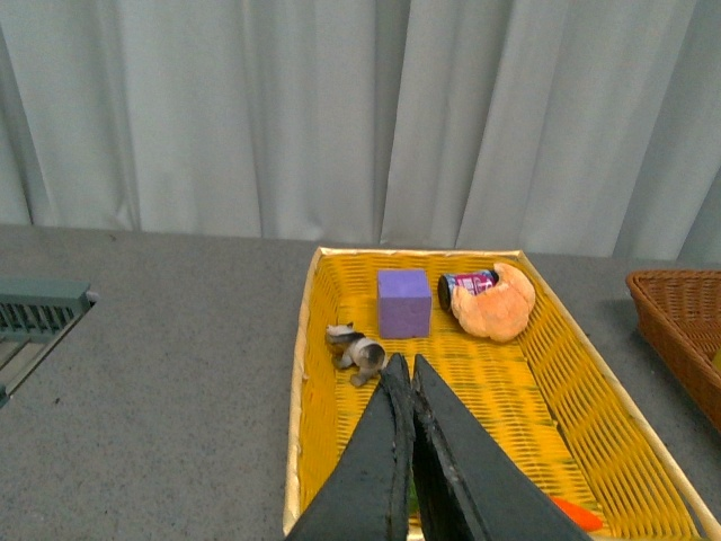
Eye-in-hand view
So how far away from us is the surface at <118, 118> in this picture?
Around 0.667 m.
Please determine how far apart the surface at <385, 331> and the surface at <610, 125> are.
Around 0.445 m.
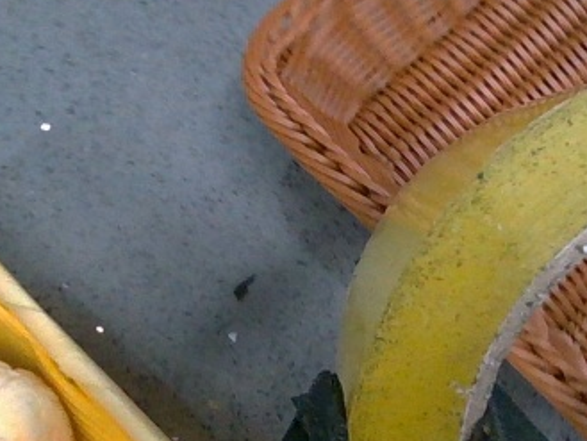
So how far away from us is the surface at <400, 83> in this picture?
Around 0.326 m.
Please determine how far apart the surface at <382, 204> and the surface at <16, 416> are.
Around 0.139 m.
